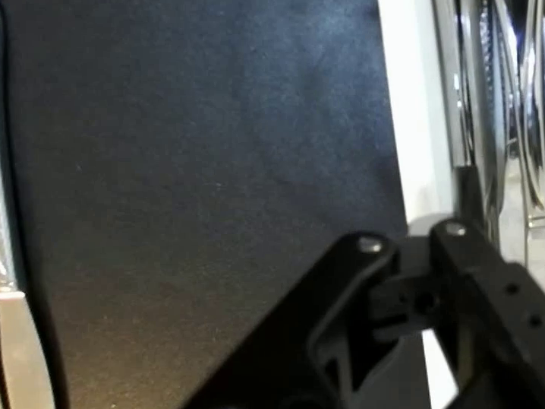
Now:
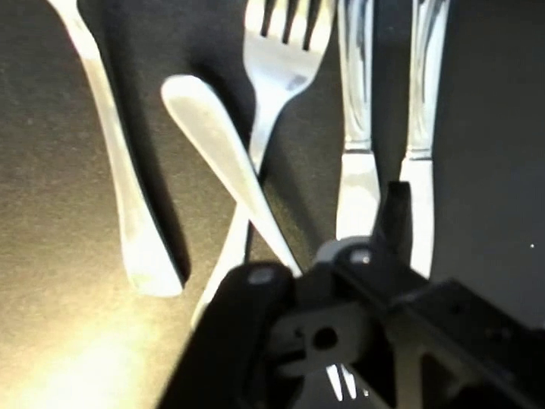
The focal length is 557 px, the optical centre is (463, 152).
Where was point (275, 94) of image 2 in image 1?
out of view
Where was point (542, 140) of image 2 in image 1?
[101, 294]
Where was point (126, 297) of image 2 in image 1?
out of view
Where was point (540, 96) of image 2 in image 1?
[89, 253]
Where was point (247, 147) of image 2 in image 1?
out of view
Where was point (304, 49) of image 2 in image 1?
out of view
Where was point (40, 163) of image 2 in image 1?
out of view
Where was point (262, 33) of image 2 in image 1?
out of view
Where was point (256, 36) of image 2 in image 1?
out of view
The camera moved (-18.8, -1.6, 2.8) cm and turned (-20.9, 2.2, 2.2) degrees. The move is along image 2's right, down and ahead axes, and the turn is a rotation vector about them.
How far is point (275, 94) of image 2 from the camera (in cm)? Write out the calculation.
Match in image 1: out of view, so can't triangulate
Depth ≈ 18.6 cm
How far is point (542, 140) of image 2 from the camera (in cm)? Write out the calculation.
Match in image 1: (101, 294)
Lens distortion: small
Without the rotation = (101, 294) rotated by (20.9, -2.2, -2.2) degrees = (83, 103)
Disparity in x = 83 - 542 = -459 px
Pixels from centre = 83 - 463 = -380 px
Depth = (focal length × move right - pixels from centre × move ahead) / disparity = (557 × (-18.8) - (-380) × 2.8) / (-459) = (-10471.6 - (-1064)) / (-459) = -9407.6 / (-459) = 20.5 cm
